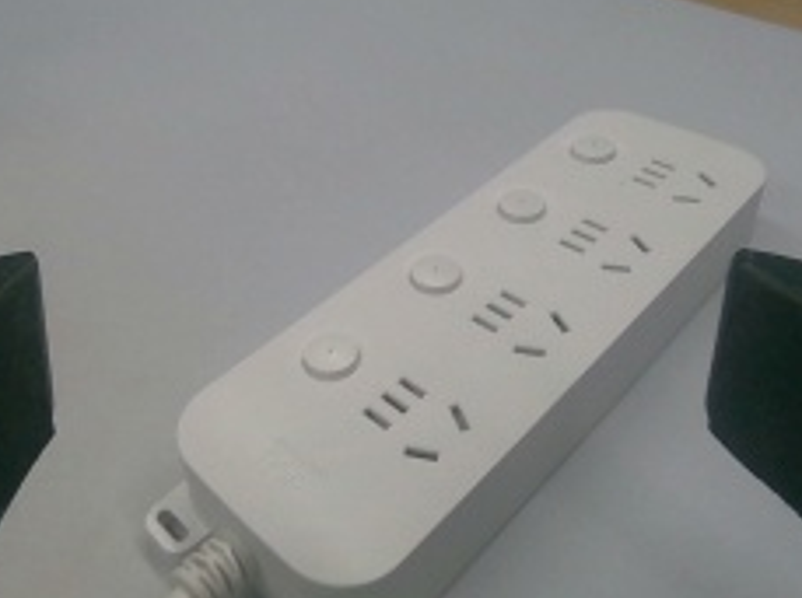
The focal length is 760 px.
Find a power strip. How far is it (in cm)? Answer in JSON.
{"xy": [372, 442], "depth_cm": 17.5}
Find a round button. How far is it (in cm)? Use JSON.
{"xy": [330, 354], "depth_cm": 19.6}
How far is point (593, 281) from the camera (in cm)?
20.9
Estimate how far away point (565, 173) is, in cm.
25.0
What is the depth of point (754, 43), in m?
0.371
